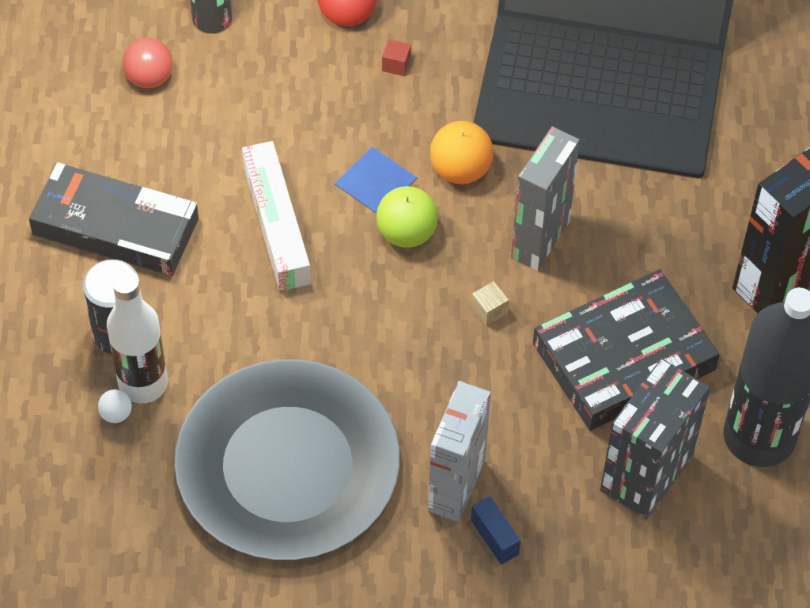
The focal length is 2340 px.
- Find the distance between the point at (89,344) and the camera.
Options: 2.85 meters | 5.06 meters
- 2.85 meters
- Could you tell me how far apart the ball at (147,62) and the bottle at (772,384) really are?
Options: 0.93 meters | 1.41 meters
- 0.93 meters
- How much distance separates the camera from the ball at (147,62)?
Options: 3.00 meters | 4.59 meters
- 3.00 meters
- Which of the bottle at (772,384) and the cube at (396,57) is at the front, depth-wise?
Options: the bottle | the cube
- the bottle
